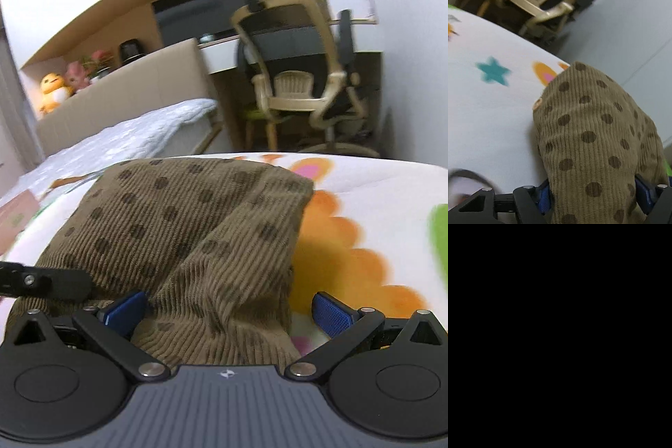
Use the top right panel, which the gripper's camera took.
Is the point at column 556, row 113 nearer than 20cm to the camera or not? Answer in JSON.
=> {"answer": true}
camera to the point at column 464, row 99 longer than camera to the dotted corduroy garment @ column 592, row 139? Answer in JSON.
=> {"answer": true}
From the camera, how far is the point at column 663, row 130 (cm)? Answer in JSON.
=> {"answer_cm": 70.3}
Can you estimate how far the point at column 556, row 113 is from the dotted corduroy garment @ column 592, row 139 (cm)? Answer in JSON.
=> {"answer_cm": 3.3}
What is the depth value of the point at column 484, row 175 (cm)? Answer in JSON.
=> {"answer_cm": 13.8}
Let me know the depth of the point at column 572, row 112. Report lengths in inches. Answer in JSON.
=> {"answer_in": 5.2}
